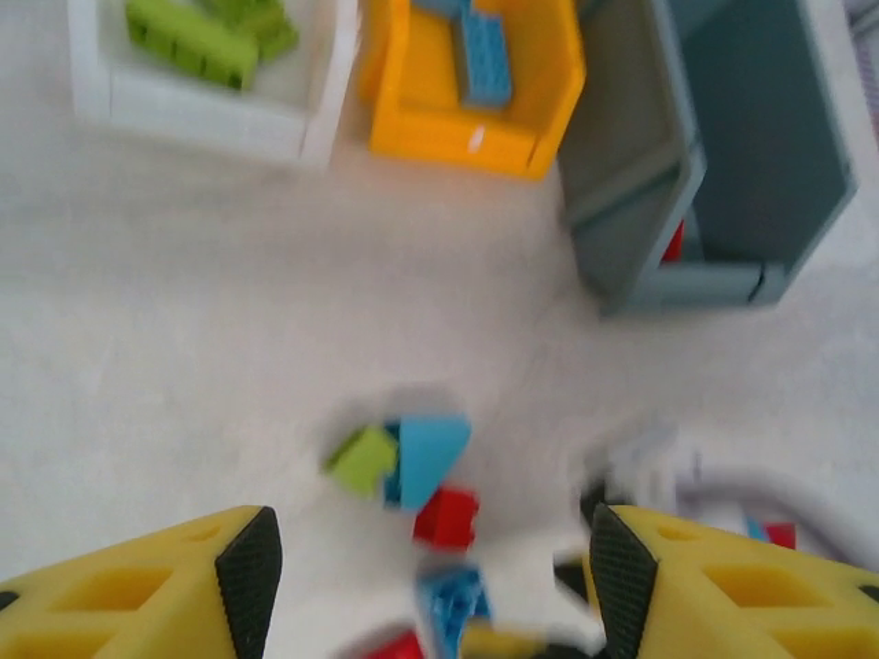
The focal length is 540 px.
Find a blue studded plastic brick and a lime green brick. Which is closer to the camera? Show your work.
Blue studded plastic brick: at (477, 33), depth: about 37.0 cm
Lime green brick: at (361, 463), depth: about 26.9 cm
Compare the depths: 26.9 < 37.0
Closer: lime green brick
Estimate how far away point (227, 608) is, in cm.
7.1
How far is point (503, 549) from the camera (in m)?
0.322
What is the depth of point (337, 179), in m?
0.330
